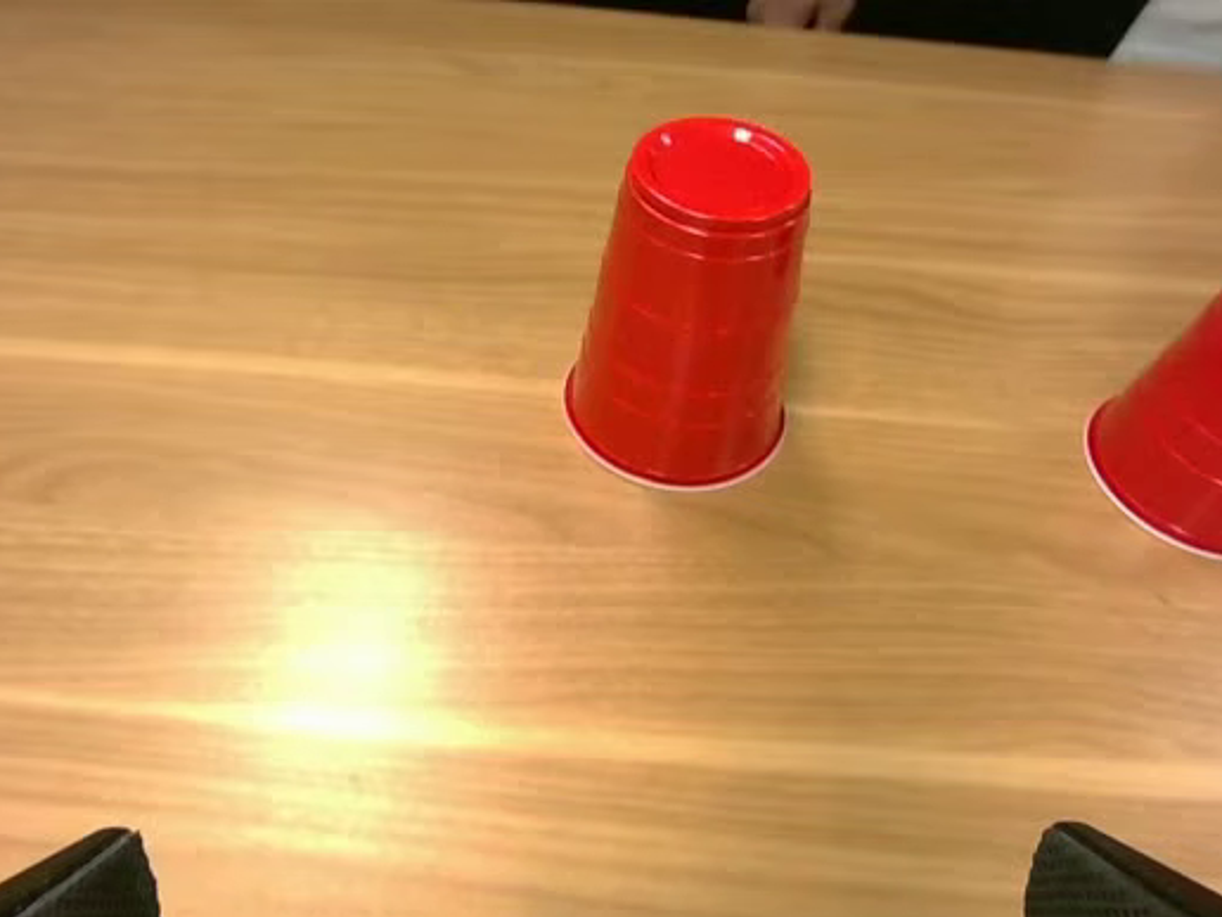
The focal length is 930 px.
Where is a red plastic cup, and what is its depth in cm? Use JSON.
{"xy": [673, 389], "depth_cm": 34.1}
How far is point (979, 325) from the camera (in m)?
0.446
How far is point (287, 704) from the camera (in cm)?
31.0
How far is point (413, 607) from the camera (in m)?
0.335
